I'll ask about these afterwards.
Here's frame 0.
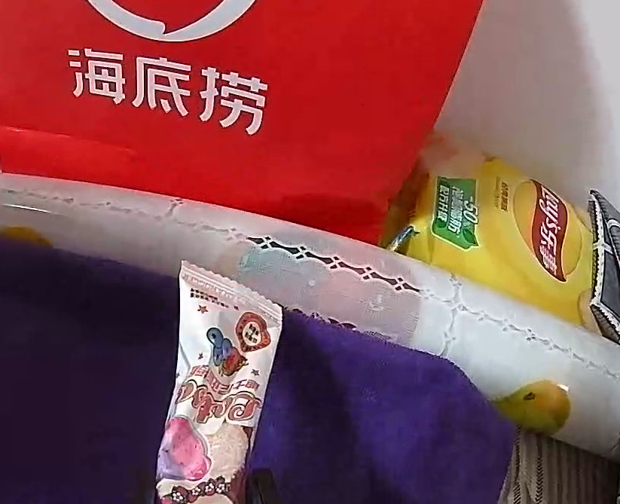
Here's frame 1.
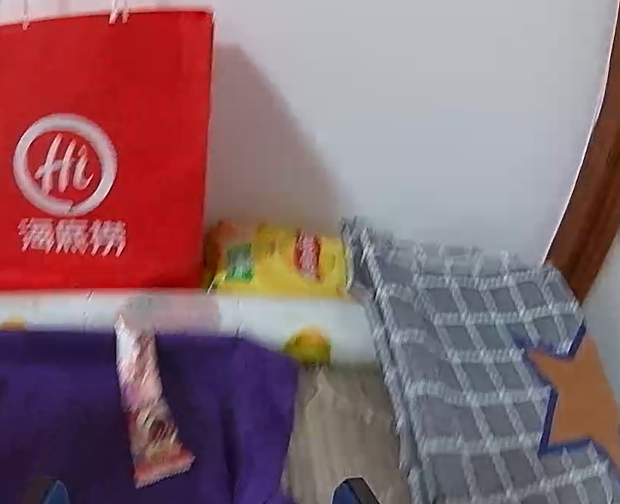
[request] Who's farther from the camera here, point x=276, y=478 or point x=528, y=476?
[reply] Point x=528, y=476 is the farther one.
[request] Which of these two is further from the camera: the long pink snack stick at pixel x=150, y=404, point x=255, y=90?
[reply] My answer is point x=255, y=90.
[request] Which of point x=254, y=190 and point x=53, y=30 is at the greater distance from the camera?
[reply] Probably point x=254, y=190.
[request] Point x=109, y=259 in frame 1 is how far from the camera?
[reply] Its depth is about 36.9 cm.
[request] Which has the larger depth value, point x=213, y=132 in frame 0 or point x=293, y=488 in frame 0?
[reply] Point x=213, y=132 in frame 0.
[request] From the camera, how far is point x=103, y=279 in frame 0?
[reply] 17.6 cm or so.
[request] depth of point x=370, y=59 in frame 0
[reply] Approximately 16.1 cm.
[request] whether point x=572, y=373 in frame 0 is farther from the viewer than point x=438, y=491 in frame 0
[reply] Yes.
